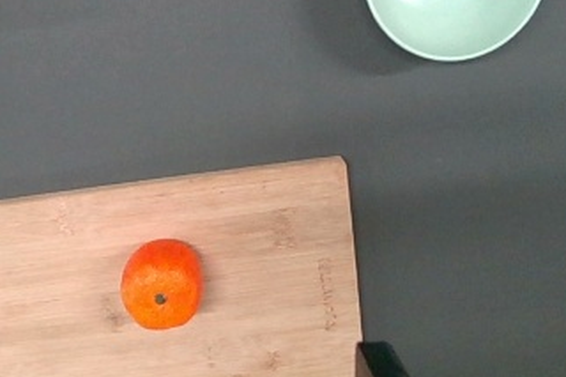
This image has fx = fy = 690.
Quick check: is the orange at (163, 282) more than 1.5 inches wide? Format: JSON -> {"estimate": true}
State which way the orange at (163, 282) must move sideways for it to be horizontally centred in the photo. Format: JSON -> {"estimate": "right"}
